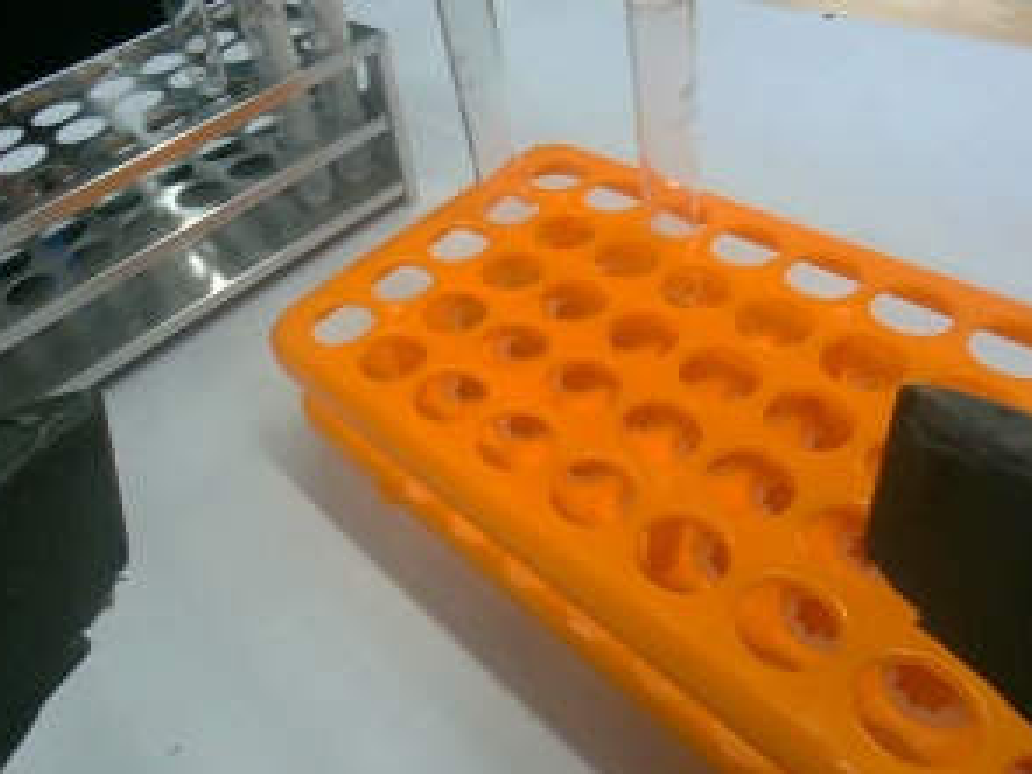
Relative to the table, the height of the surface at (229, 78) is 7.3 centimeters.
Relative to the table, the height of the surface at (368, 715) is 0.0 centimeters.
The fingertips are 9.2 centimeters off the table.
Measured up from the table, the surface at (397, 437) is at 4.6 centimeters.
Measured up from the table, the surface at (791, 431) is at 4.5 centimeters.
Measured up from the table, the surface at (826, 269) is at 4.7 centimeters.
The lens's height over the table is 18.0 centimeters.
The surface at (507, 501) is 4.8 centimeters above the table.
